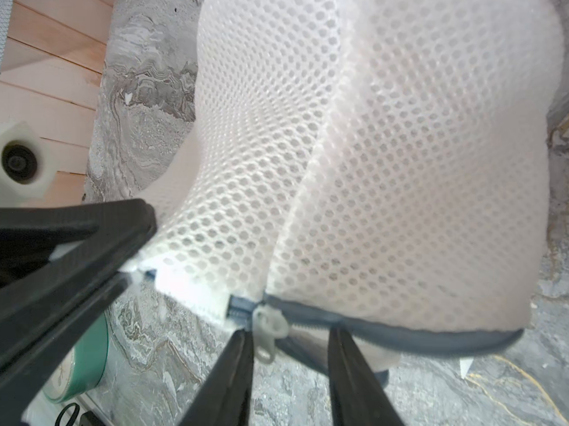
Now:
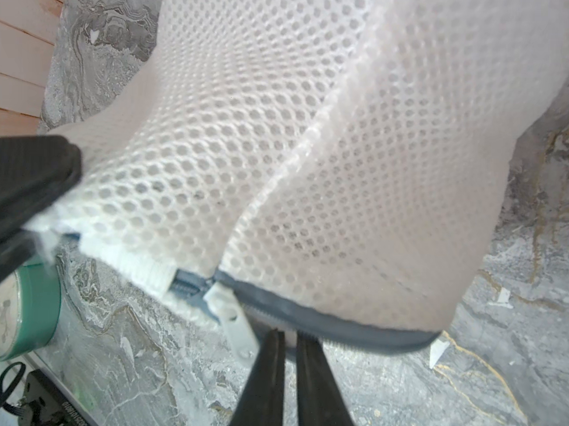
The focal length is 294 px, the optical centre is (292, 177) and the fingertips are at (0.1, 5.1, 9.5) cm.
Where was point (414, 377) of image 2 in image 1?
[447, 389]
